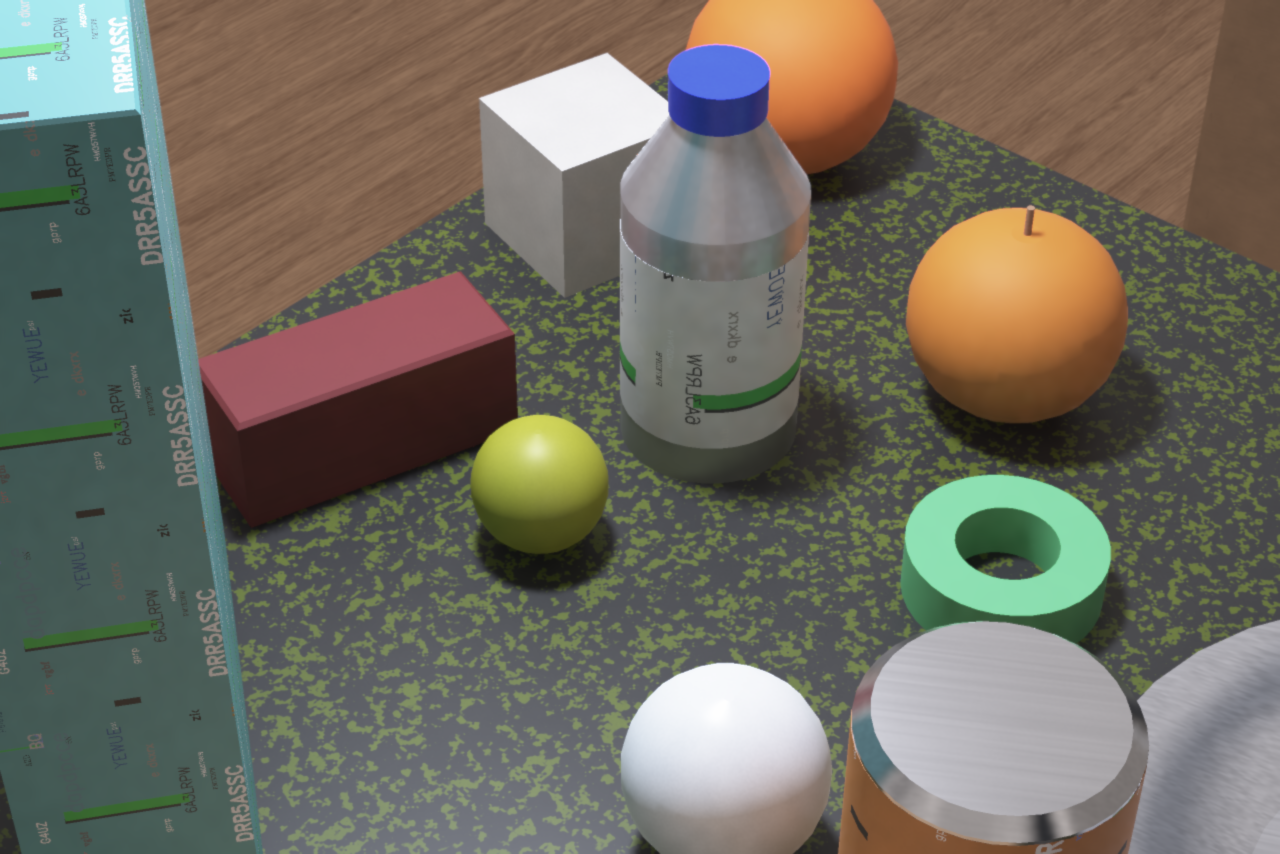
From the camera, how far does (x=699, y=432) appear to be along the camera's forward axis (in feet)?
2.472

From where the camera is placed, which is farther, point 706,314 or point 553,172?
point 553,172

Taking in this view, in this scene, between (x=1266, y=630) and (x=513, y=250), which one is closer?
(x=1266, y=630)

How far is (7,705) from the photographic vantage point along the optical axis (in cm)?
51.0

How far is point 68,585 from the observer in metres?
0.492

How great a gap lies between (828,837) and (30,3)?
329mm

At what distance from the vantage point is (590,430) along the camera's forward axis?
0.787 metres

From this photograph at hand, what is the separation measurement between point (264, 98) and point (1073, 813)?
7.203 feet

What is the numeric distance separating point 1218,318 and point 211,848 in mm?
435

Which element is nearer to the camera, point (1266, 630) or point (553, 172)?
point (1266, 630)

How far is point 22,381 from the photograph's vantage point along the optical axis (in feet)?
1.497

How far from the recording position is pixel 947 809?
508mm

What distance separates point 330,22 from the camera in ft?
8.923

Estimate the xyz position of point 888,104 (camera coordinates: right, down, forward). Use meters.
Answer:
(0.092, -0.119, 0.877)

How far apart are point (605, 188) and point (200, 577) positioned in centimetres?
35.3

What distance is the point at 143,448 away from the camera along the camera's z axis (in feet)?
1.552

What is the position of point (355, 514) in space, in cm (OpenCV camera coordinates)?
(-9.0, 2.8, 75.5)

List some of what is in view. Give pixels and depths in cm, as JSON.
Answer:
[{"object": "ball", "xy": [726, 764], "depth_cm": 61.0}]
